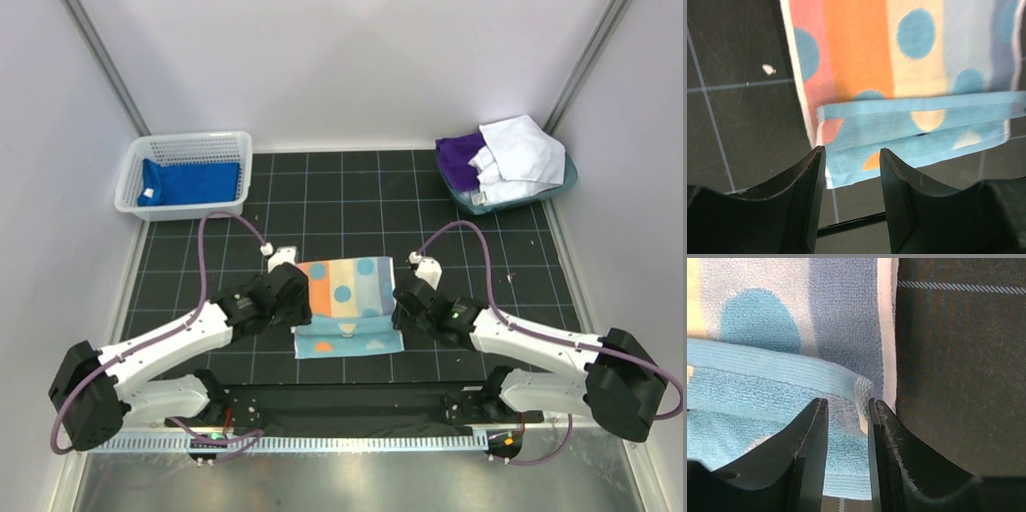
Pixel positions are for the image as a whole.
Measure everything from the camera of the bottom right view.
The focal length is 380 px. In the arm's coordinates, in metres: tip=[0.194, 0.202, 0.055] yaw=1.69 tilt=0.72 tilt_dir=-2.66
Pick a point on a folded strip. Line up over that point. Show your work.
Folded strip: at (862, 394)
Spot straight below the gripper: (859, 399)
Offset right in the picture ≈ 0.001 m
Offset up in the picture ≈ 0.003 m
Picture right, in the arm's axes = (cos(yaw), sin(yaw)) = (cos(1.69), sin(1.69)) = (-0.119, 0.993)
Picture up, in the arm's axes = (-sin(yaw), cos(yaw)) = (-0.993, -0.119)
Move = offset right · picture right + offset up · picture up = 0.001 · (-0.119, 0.993) + 0.003 · (-0.993, -0.119) = (-0.003, 0.001) m
Goal = tip + move = (0.194, 0.202) + (-0.003, 0.001) = (0.191, 0.203) m
Length of the move = √((-0.003)² + 0.001²) = 0.003 m
Lined up before the move (within 0.02 m)? 0.003 < 0.02, so yes
